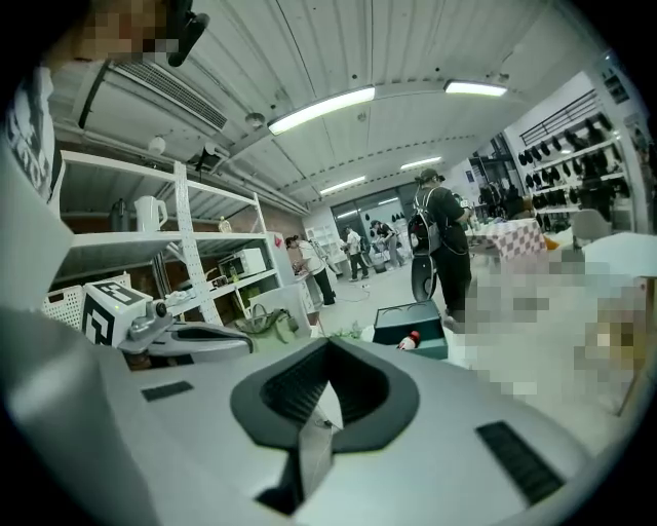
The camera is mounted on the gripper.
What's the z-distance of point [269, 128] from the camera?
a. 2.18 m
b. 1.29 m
b
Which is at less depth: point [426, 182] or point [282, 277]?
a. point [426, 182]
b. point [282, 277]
a
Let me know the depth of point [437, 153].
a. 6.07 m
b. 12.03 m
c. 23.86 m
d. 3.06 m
d
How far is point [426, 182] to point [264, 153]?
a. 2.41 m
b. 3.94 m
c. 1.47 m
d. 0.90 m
a
